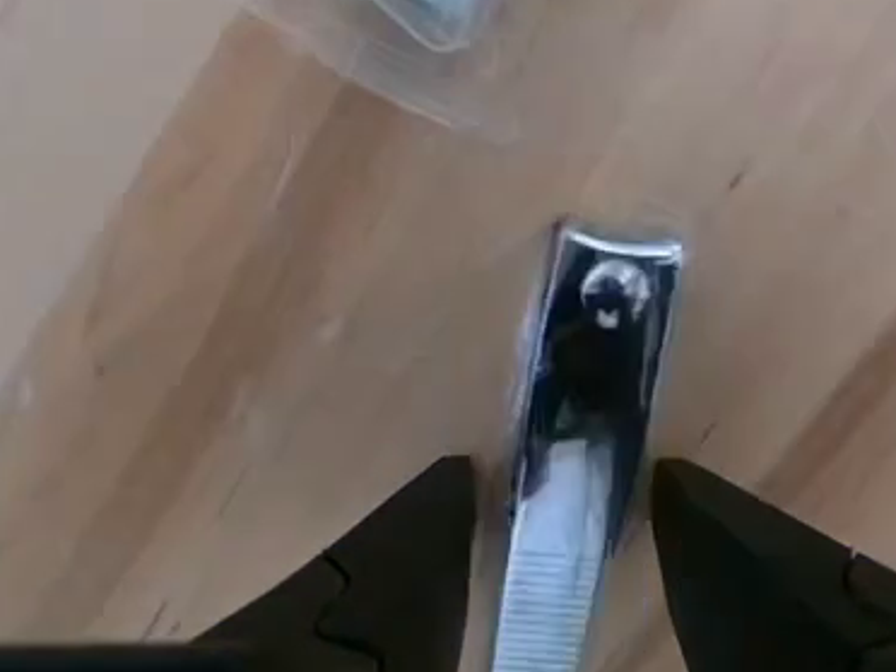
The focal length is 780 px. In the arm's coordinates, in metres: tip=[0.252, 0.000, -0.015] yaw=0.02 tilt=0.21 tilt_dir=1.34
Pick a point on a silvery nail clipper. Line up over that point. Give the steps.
Silvery nail clipper: at (576, 478)
Where the gripper would land: (567, 499)
Offset right in the image ≈ 0.000 m
Offset up in the image ≈ 0.005 m
Image right, in the arm's axes = (cos(yaw), sin(yaw)) = (cos(0.02), sin(0.02)) = (1.000, 0.020)
Image up, in the arm's axes = (-sin(yaw), cos(yaw)) = (-0.020, 1.000)
Move = offset right × image right + offset up × image up = 0.000 × (1.000, 0.020) + 0.005 × (-0.020, 1.000) = (0.000, 0.005) m
Target = tip + move = (0.252, 0.000) + (0.000, 0.005) = (0.252, 0.005) m
Distance to move = √(0.000² + 0.005²) = 0.005 m
Lined up before the move (within 0.02 m)? 0.005 < 0.02, so yes
